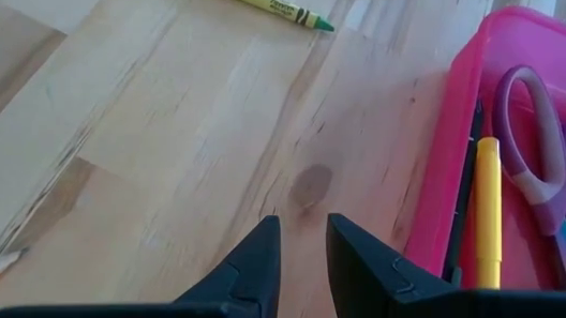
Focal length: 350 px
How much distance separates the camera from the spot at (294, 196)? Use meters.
~0.175 meters.

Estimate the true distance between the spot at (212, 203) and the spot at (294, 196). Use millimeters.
~41 millimeters.

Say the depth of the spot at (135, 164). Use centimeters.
~16.6 centimeters.

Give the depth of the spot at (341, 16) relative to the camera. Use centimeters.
~22.2 centimeters.

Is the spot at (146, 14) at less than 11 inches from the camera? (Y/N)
Y.

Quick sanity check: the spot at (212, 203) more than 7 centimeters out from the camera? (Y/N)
Y.

